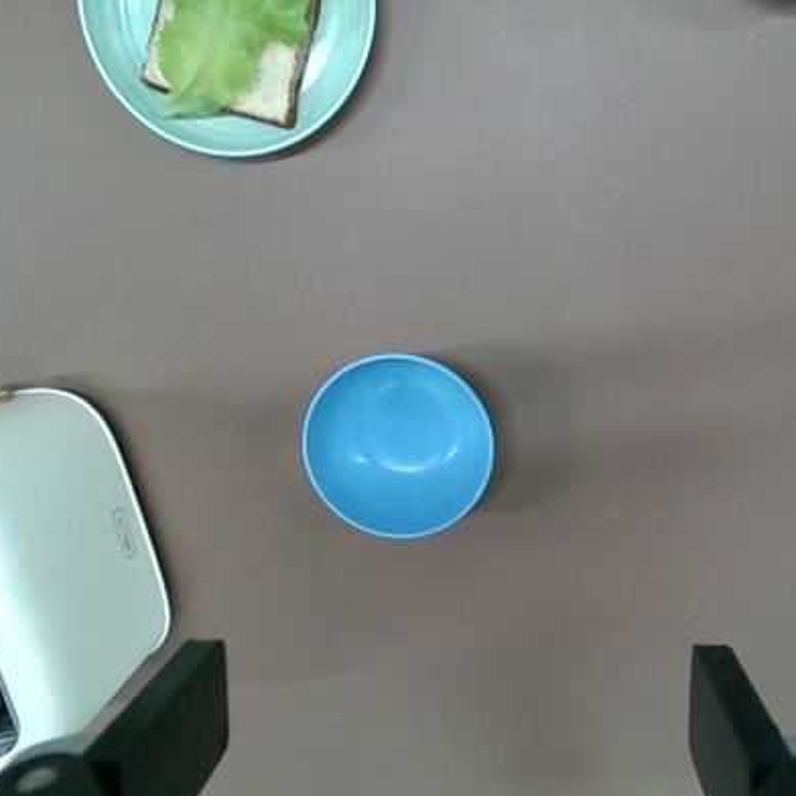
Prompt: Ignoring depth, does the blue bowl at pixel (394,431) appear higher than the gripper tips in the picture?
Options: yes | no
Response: yes

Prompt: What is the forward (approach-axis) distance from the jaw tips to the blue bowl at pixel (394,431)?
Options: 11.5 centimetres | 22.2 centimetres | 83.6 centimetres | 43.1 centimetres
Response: 43.1 centimetres

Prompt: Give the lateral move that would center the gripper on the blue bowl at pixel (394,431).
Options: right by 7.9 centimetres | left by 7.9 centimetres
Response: left by 7.9 centimetres

